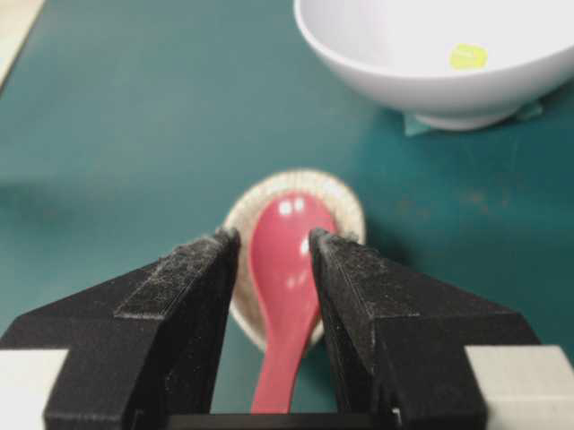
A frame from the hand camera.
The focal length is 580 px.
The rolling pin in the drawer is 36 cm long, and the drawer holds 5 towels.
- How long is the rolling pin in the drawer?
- The rolling pin is 36 cm long.
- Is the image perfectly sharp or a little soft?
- A little soft
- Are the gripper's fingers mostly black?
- Yes, mostly black
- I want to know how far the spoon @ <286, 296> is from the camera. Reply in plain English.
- About 0.228m from the camera.
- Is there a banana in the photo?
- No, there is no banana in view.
